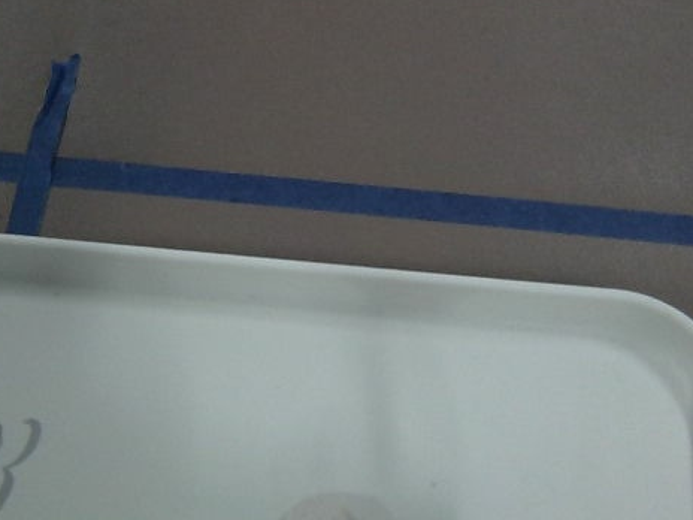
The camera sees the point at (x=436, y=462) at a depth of 0.18 metres.
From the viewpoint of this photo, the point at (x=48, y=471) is 0.18 metres away.
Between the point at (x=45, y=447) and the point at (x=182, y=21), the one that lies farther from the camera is the point at (x=182, y=21).
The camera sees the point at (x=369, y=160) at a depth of 0.22 metres.
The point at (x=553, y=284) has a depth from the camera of 0.21 metres.
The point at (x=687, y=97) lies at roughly 0.23 metres from the camera.
